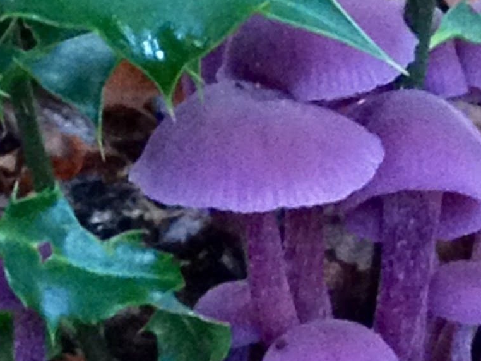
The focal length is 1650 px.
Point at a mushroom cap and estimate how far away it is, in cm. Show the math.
Position in the image: (254, 153)
Edges: (143, 153), (384, 152)
Apparent size = √((384 − 143)² + (153 − 152)²) = 241 px
Real size ≈ 4.0 cm
Distance from the camera = focal length × real size ÷ apparent size = 1650 × 4.0 ÷ 241 = 27.4 cm
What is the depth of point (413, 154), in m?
0.284
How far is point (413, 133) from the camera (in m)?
0.286
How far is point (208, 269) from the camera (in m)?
0.367
